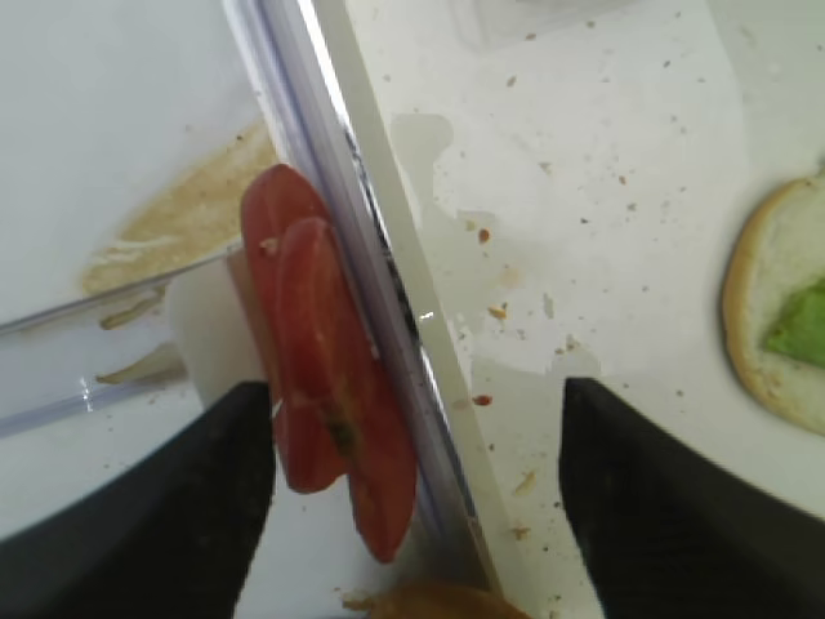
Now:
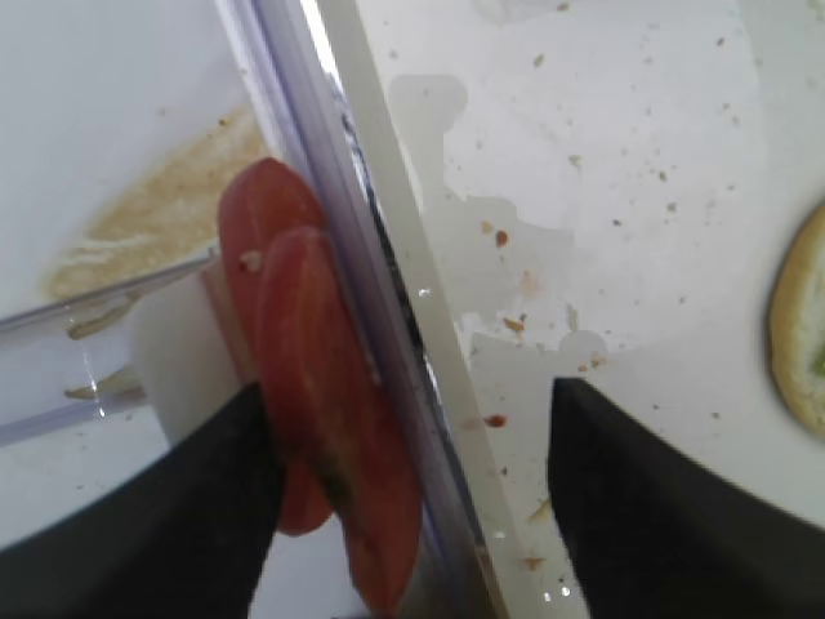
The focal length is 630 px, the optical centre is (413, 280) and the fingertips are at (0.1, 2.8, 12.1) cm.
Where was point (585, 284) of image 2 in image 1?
[559, 275]
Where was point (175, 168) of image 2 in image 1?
[198, 177]
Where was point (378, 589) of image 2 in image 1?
[378, 536]
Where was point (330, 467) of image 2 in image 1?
[337, 415]
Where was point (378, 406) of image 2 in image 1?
[377, 377]
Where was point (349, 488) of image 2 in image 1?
[353, 436]
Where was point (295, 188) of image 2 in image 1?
[305, 191]
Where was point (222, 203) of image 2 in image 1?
[243, 199]
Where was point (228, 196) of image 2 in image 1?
[249, 193]
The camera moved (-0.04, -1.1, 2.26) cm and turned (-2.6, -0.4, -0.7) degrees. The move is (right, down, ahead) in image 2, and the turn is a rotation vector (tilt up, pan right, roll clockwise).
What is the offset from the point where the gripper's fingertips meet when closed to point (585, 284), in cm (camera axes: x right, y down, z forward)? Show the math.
Match in image 1: (559, 275)
Lens distortion: small
With the camera's turn undone = (559, 275) rotated by (2.6, 0.4, 0.7) degrees = (564, 248)
Disparity in y = 248 - 284 = -36 px
Pixels from centre = 248 - 280 = -32 px
Depth = (focal length · move down - pixels from centre · move ahead) / disparity = (630 · (-1.1) - (-32) · 2.26) / (-36) = (-693 - (-72.32)) / (-36) = -620.68 / (-36) = 17.2 cm
Right of the camera = (x - centre x) · depth / focal length = (585 - 413) · 17.2 / 630 = 4.7 cm
Down from the camera = (y - centre y) · depth / focal length = (284 - 280) · 17.2 / 630 = 0.1 cm
From the fingertips = (right, down, depth) - fingertips = (4.7, 0.1, 17.2) - (0.1, 2.8, 12.1) = (4.6, -2.7, 5.1) cm
Would closing now pinch that exact spot? no
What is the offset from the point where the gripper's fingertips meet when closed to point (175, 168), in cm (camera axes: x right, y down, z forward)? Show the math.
Match in image 1: (198, 177)
Lens distortion: small
With the camera's turn undone = (198, 177) rotated by (2.6, 0.4, 0.7) degrees = (203, 145)
Disparity in x = 203 - 175 = 28 px
Pixels from centre = 203 - 413 = -210 px
Depth = (focal length · move right - pixels from centre · move ahead) / disparity = (630 · (-0.04) - (-210) · 2.26) / 28 = (-25.2 - (-474.6)) / 28 = 449.4 / 28 = 16.1 cm
Right of the camera = (x - centre x) · depth / focal length = (175 - 413) · 16.1 / 630 = -6.1 cm
Down from the camera = (y - centre y) · depth / focal length = (168 - 280) · 16.1 / 630 = -2.9 cm
From the fingertips = (right, down, depth) - fingertips = (-6.1, -2.9, 16.1) - (0.1, 2.8, 12.1) = (-6.2, -5.7, 4.0) cm
Would closing now pinch that exact spot? no
